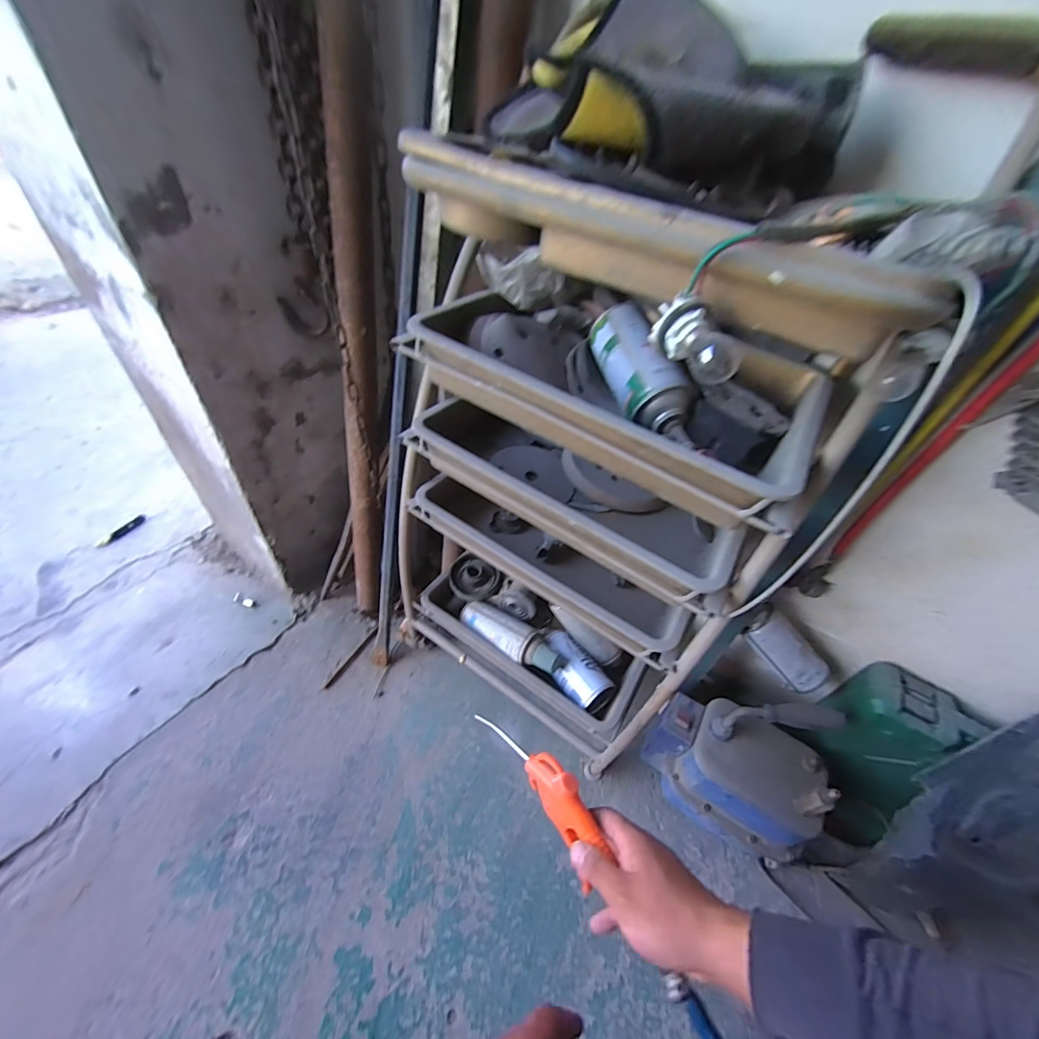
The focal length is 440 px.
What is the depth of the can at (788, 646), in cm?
64.2
